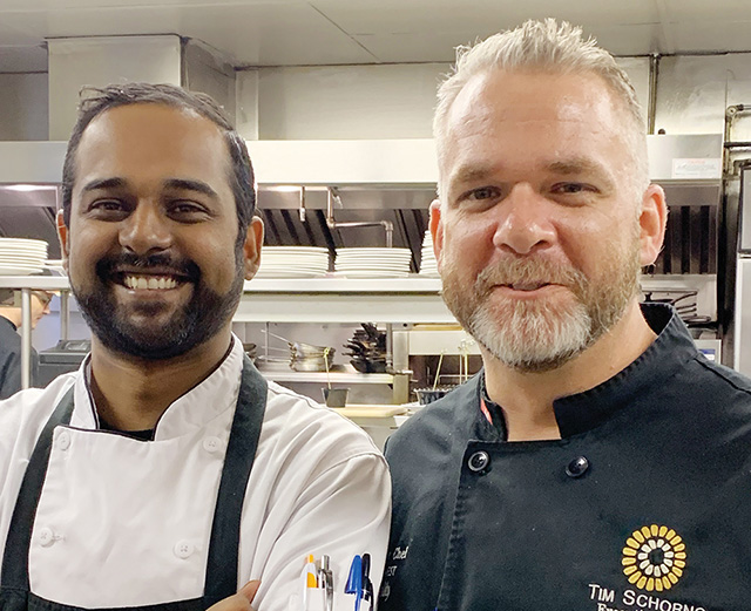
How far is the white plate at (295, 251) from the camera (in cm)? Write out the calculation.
Edges: (262, 250), (329, 250)
Physical size: about 28.3 cm
Size in the image = 329 - 262 = 67 px
Focal length: about 840 px
Distance from the camera = focal length * physical size / size in the image = 840 * 28.3 / 67 = 354.8 cm
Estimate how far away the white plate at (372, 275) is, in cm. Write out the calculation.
Edges: (335, 274), (409, 274)
Physical size: about 30.8 cm
Size in the image = 409 - 335 = 74 px
Distance from the camera = focal length * physical size / size in the image = 840 * 30.8 / 74 = 349.6 cm
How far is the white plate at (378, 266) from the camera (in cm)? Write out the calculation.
Edges: (339, 266), (409, 267)
Physical size: about 29.2 cm
Size in the image = sqrt((409 - 339)^2 + (267 - 266)^2) = 70 px
Distance from the camera = focal length * physical size / size in the image = 840 * 29.2 / 70 = 350.4 cm
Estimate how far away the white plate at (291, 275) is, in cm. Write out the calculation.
Edges: (256, 274), (328, 274)
Physical size: about 30.1 cm
Size in the image = 328 - 256 = 72 px
Distance from the camera = focal length * physical size / size in the image = 840 * 30.1 / 72 = 351.2 cm
